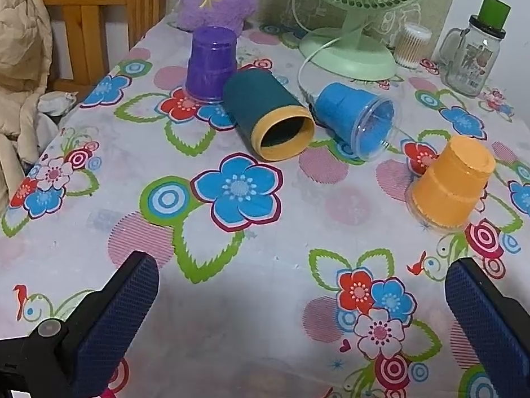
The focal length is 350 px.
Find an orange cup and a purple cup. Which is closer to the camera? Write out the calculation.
Orange cup: at (452, 182), depth ≈ 29.6 cm
Purple cup: at (211, 61), depth ≈ 38.0 cm
Compare the depths: 29.6 < 38.0
Answer: orange cup
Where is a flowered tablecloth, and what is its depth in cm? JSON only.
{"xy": [272, 303], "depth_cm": 24.0}
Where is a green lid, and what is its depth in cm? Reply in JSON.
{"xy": [494, 12], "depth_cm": 49.3}
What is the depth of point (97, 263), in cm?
22.9
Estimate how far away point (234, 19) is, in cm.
54.6
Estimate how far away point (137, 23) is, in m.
0.590
